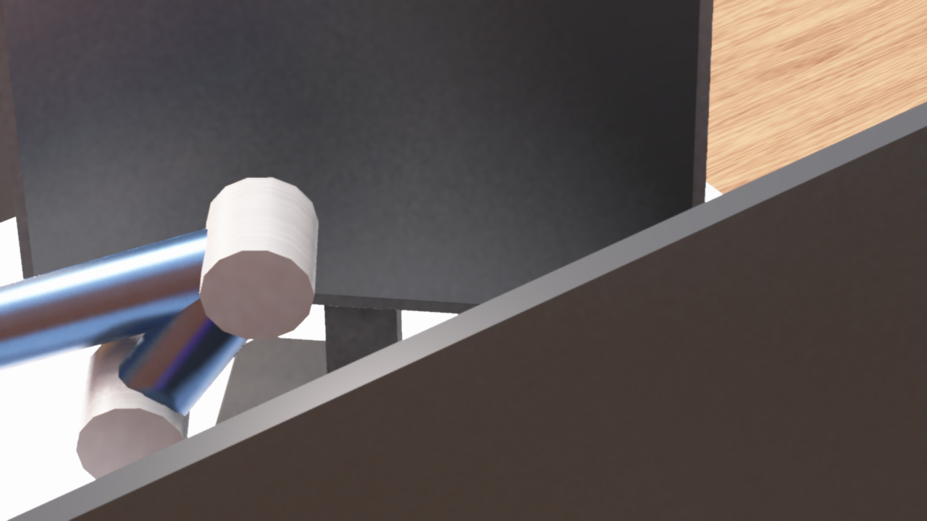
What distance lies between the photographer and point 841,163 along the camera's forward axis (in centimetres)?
193.4

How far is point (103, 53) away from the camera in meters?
2.247

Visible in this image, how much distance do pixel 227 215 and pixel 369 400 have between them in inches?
13.85

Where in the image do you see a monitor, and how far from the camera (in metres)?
(371,128), 2.257 metres

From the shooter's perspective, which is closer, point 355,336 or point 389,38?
point 389,38

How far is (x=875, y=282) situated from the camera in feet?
6.607

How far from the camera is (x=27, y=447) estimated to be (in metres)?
2.408

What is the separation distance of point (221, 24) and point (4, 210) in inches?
30.73

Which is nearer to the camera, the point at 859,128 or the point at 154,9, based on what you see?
the point at 154,9

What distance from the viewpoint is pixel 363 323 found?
7.801ft

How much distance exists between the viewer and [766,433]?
6.638 ft

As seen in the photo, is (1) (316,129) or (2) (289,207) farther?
(1) (316,129)

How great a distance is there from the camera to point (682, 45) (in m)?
2.184

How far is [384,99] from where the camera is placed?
2241 millimetres

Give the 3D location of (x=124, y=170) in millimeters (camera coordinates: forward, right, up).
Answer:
(2306, -246, 65)

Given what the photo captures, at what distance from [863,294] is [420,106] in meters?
0.387

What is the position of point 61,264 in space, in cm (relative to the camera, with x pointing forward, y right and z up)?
(236.6, -29.9, -0.3)

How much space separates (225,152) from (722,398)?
0.482 metres
